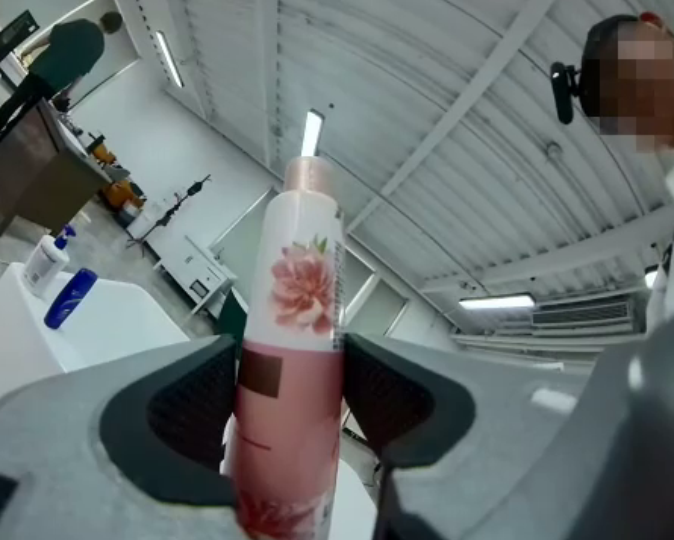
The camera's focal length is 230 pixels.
The image puts pixel column 300, row 64 at a depth of 1.80 m.
Relative to the camera, pixel column 449, row 102 sits at a depth of 1.49 m.
Between pixel column 493, row 246 and pixel column 435, row 72, the distance is 2.01 m.
By my estimate, pixel column 367, row 243 is 4.20 m from the camera.
Relative to the camera, pixel column 435, row 72 sits at a depth of 1.32 m.
The vector from pixel column 367, row 243 to pixel column 459, row 155 has a length of 2.46 m.
Along the camera's viewing axis, pixel column 459, row 155 is 1.87 m out.
From the viewpoint of this photo, pixel column 493, row 246 is 2.54 m away.
